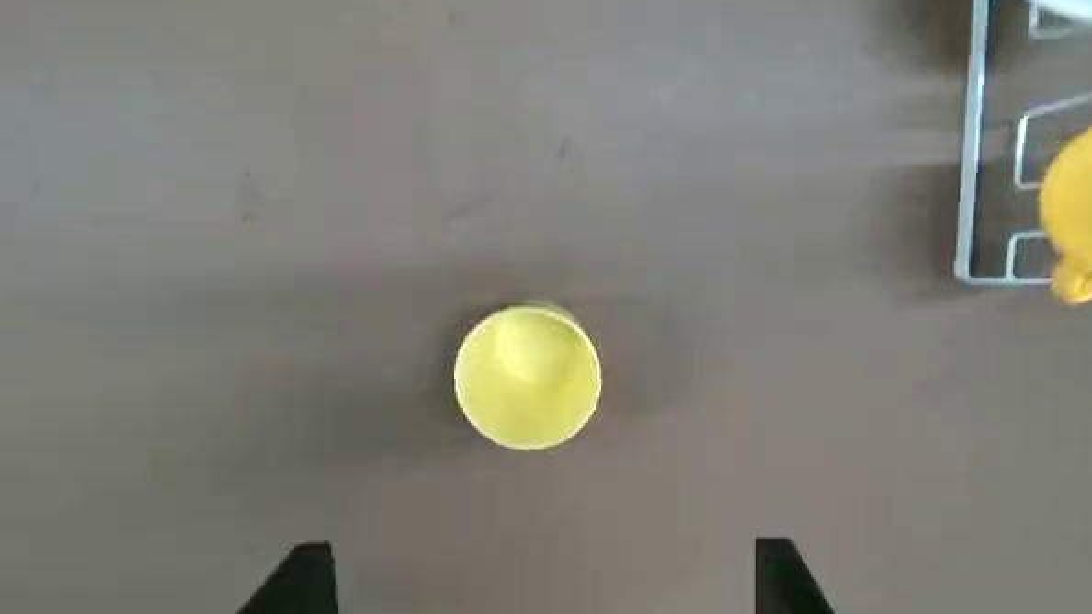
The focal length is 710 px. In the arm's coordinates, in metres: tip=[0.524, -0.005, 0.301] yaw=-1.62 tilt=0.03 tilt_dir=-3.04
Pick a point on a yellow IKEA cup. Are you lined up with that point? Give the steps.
Yellow IKEA cup: pixel (528, 364)
Going straight down, the gripper lands at: (576, 315)
Error right in the image: about -0.029 m
Error up in the image: about -0.027 m
Image right, in the arm's axes = (cos(yaw), sin(yaw)) = (cos(-1.62), sin(-1.62)) = (-0.049, -0.999)
Image up, in the arm's axes = (-sin(yaw), cos(yaw)) = (0.999, -0.049)
Move = error right * image right + error up * image up = -0.029 * (-0.049, -0.999) + (-0.027) * (0.999, -0.049) = (-0.026, 0.030) m
New position = tip + move = (0.524, -0.005) + (-0.026, 0.030) = (0.498, 0.025) m
Distance to move = sqrt((-0.026)^2 + 0.030^2) = 0.040 m
Lined up (within 0.02 m)? 0.040 >= 0.02, so no
